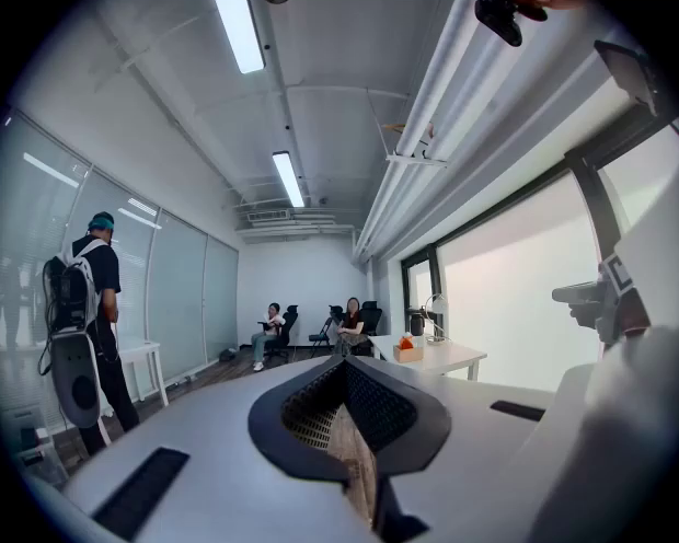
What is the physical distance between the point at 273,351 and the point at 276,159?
3.31 meters

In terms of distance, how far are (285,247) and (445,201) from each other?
3.53 metres

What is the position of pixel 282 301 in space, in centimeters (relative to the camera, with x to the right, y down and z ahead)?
(-133.6, 69.8, 369.3)

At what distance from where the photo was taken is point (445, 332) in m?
1.70

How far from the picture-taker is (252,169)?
2529 millimetres

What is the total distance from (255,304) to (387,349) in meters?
3.38

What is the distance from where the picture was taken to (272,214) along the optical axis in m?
3.44

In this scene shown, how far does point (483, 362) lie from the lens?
1.06 meters

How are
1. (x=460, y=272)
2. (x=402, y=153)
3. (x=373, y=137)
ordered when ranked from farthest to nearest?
(x=373, y=137) → (x=460, y=272) → (x=402, y=153)

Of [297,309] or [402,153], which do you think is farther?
[297,309]

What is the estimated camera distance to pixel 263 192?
3188 millimetres

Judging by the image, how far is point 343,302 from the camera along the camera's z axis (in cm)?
376.7

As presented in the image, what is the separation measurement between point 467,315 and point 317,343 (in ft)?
10.14

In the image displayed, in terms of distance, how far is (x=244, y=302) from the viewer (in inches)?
141.04

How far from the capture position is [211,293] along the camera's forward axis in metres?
2.68

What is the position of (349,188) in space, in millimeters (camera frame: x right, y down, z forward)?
(202, -1632, 3065)

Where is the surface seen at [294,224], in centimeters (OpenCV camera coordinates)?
(-100.0, -102.9, 351.3)

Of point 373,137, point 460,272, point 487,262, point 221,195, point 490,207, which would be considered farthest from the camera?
point 221,195

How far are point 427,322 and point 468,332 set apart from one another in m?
0.81

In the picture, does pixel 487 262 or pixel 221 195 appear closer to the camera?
pixel 487 262

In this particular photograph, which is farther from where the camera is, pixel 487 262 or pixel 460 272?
pixel 460 272

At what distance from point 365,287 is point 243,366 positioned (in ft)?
9.91

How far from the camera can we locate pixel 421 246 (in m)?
2.03
